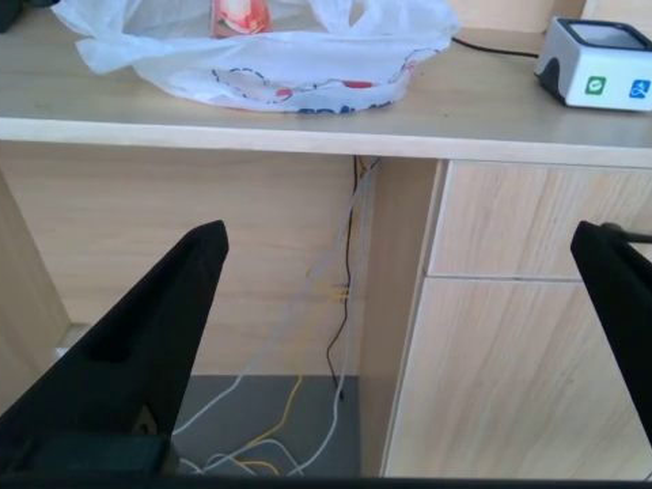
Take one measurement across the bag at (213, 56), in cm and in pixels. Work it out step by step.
Physical size ~ 29.0 cm
Endpoints: (82, 56), (431, 56)
Apparent size = 431 - 82 = 349 px
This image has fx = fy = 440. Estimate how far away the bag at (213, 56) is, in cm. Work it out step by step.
Depth = focal length * physical size / apparent size = 440 * 29.0 / 349 = 36.6 cm
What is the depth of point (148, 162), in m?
0.87
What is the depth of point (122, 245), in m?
0.99
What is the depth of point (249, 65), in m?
0.36
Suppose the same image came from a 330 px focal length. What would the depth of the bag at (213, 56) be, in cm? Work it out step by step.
Depth = focal length * physical size / apparent size = 330 * 29.0 / 349 = 27.4 cm
